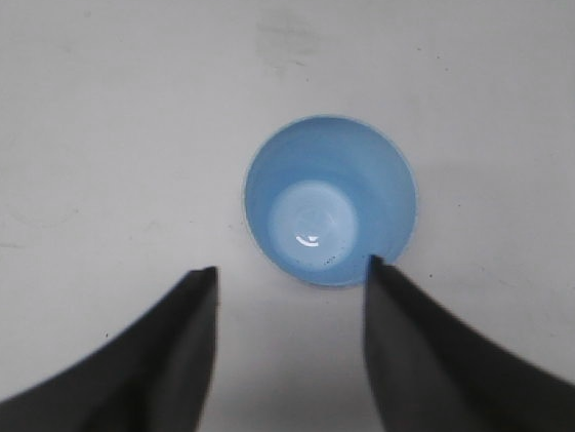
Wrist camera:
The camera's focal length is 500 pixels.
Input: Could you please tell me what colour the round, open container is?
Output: Light blue
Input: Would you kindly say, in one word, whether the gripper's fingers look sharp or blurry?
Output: Blurry
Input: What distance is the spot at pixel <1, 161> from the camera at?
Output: ~11.4 in
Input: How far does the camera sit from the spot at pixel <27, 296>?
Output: ~11.0 in
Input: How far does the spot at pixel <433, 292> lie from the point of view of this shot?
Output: ~11.5 in
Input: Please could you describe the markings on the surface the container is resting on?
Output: Faint smudges and small specks
